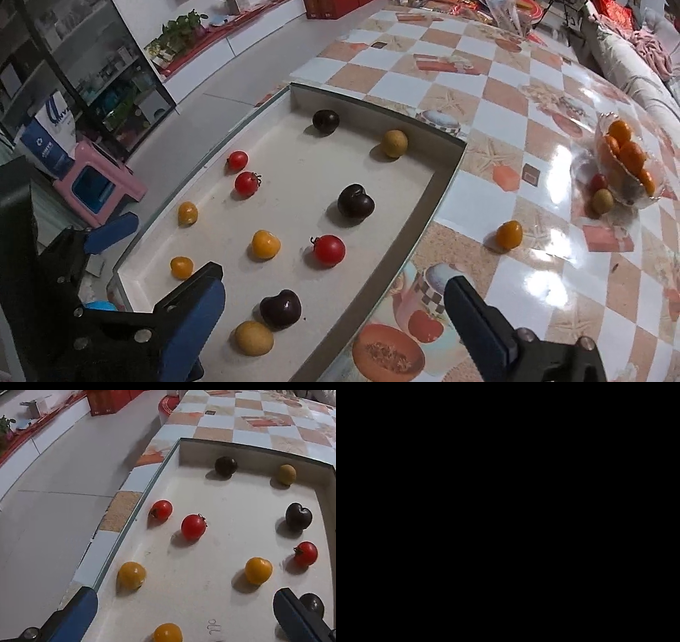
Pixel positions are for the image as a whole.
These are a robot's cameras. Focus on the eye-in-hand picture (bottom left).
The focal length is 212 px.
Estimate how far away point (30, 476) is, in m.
1.322
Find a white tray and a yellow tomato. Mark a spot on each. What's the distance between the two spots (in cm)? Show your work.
White tray: at (255, 490), depth ≈ 23.6 cm
Yellow tomato: at (132, 575), depth ≈ 15.9 cm
Difference across the image ≈ 14.8 cm
Depth difference = 23.6 − 15.9 = 7.7 cm
Straight-line distance = √(difference across the image² + depth difference²) = √(14.8² + 7.7²) = 16.7 cm
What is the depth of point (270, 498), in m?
0.226
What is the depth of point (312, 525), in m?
0.197
